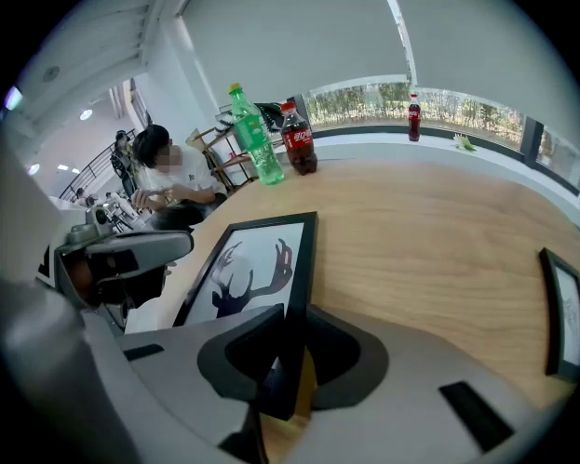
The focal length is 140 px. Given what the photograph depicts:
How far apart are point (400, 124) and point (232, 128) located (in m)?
1.167

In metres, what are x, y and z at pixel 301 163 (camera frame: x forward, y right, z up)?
(0.301, 0.025, 0.158)

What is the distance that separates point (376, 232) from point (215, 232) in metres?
0.255

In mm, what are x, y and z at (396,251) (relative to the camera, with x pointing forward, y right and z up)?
(118, 105, -19)

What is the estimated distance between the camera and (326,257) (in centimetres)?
14.6

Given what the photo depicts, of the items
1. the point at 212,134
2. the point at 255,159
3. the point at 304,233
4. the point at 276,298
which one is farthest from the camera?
the point at 212,134

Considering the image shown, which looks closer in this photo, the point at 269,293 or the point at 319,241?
the point at 269,293

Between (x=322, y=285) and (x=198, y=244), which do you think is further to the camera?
(x=198, y=244)

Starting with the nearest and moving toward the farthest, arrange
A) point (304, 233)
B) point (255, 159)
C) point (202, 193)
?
point (304, 233) → point (255, 159) → point (202, 193)

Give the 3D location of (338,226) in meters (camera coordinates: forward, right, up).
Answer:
(0.170, 0.061, 0.007)

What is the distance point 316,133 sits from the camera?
109.1 centimetres

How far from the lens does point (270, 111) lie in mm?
755

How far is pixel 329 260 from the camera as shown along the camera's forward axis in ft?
0.461

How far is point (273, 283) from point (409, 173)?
301 millimetres

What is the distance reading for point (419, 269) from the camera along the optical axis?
97mm

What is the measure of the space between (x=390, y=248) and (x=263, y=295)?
0.133 m

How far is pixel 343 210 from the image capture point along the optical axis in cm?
18.8

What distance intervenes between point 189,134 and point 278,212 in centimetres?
266.6

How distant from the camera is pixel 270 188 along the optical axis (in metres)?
0.335

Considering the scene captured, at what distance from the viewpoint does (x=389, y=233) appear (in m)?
0.135

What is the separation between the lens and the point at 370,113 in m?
0.778

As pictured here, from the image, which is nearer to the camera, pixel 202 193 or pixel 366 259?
pixel 366 259

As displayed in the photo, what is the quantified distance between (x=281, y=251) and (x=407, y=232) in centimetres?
14.2
